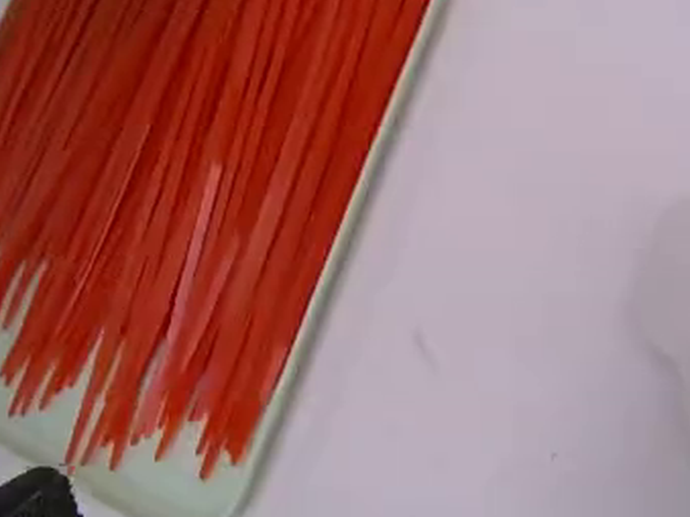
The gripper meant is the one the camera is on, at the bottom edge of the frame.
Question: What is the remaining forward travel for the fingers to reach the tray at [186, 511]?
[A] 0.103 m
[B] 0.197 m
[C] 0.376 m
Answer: B

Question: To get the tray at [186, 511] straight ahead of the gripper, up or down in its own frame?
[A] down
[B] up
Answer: A

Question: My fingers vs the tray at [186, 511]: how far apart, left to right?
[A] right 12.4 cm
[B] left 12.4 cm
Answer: B

